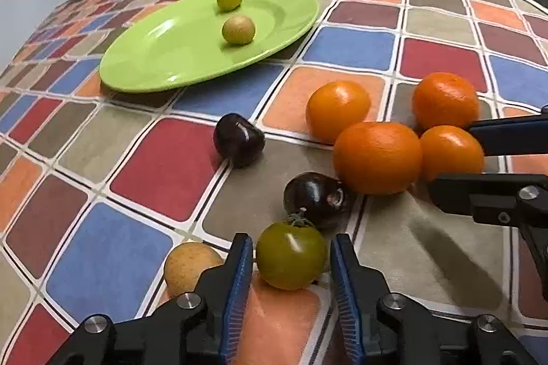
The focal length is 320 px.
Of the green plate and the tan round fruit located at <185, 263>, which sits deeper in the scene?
the green plate
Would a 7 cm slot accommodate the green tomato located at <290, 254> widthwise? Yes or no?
yes
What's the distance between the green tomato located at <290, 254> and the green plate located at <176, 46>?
Straight line: 25.3 cm.
